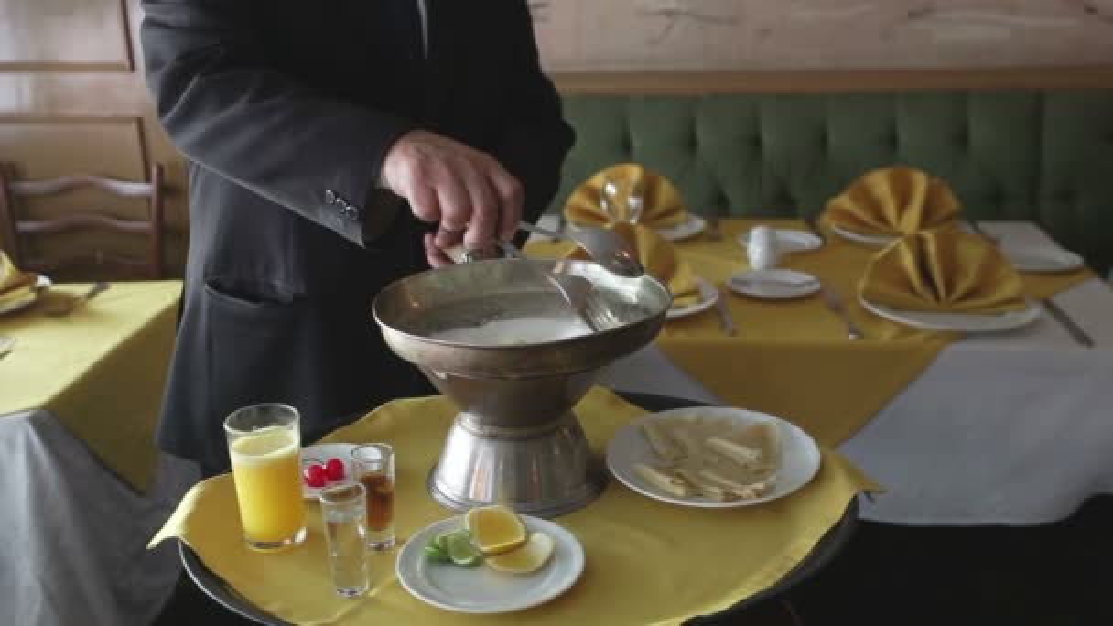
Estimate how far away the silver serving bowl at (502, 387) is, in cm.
95.1
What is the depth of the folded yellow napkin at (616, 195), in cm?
220.3
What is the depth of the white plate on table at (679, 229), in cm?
215.6
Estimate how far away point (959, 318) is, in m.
1.59
